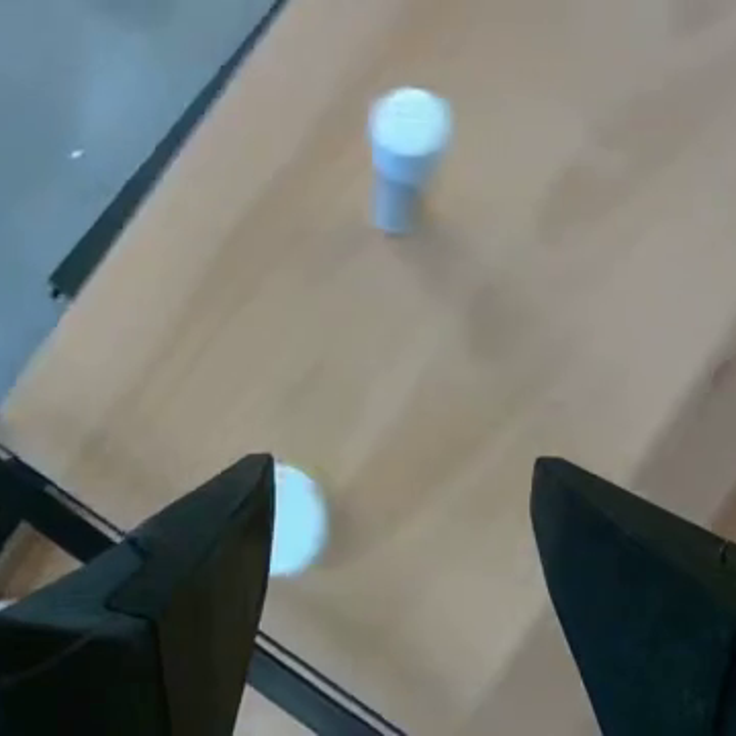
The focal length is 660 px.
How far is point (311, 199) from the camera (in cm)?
23.6
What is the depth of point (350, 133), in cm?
23.7
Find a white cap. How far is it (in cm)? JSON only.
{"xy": [407, 113], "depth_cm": 16.2}
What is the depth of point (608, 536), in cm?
8.2
